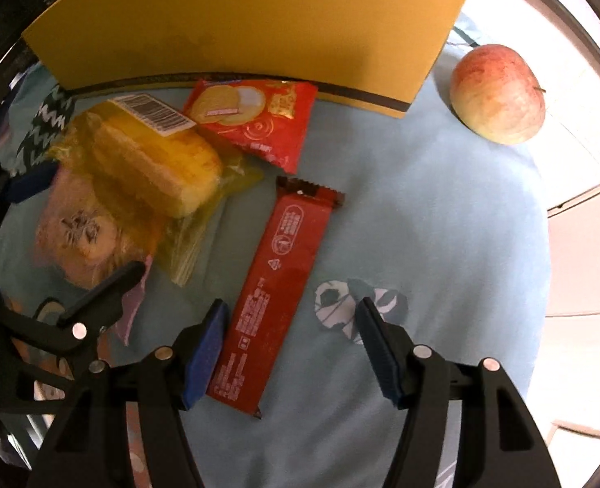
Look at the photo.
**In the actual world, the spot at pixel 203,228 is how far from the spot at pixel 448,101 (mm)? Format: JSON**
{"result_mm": 205}

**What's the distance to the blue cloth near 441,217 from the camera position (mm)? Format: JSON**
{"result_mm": 134}

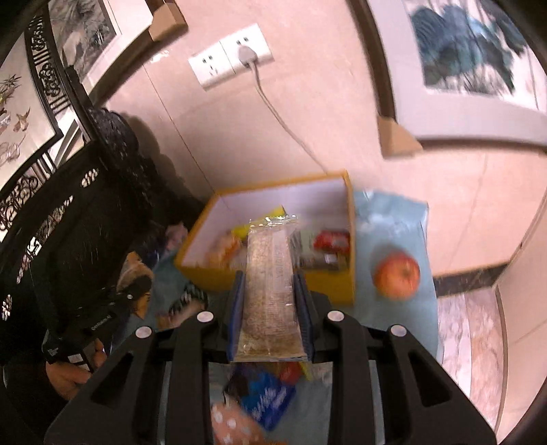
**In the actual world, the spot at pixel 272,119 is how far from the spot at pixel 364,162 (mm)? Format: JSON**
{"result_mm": 230}

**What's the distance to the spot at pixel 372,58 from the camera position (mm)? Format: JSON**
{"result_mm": 245}

